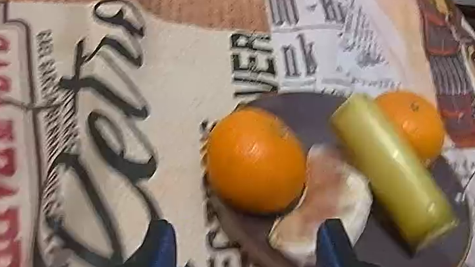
Is the yellow-green cylinder at [393, 177] too wide to fit in the gripper, which opens to 0.08 m? True or false?
False
The camera is staying still. Which way should the yellow-green cylinder at [393, 177] move so it's centred from side to side in the photo?
Left
